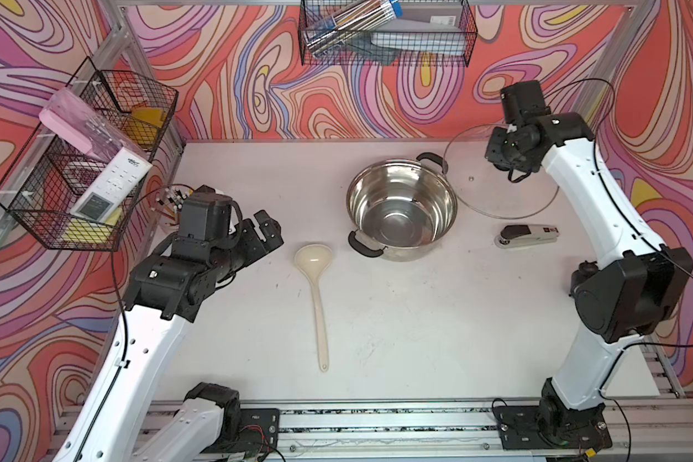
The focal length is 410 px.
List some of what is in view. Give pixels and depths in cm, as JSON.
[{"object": "stainless steel pot", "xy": [400, 209], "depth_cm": 106.8}, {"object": "white grey box in basket", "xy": [434, 27], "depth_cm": 89.8}, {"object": "yellow sticky notes pad", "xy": [75, 231], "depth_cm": 73.7}, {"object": "pink box in basket", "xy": [77, 120], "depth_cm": 72.1}, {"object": "tube of pencils blue cap", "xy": [339, 31], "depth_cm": 81.1}, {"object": "black white stapler", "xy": [510, 236], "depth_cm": 96.9}]
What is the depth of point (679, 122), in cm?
83.0
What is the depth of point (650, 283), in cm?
51.9
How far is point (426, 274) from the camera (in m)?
0.950
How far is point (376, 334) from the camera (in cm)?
86.5
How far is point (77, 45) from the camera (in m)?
0.828
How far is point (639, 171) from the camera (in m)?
0.946
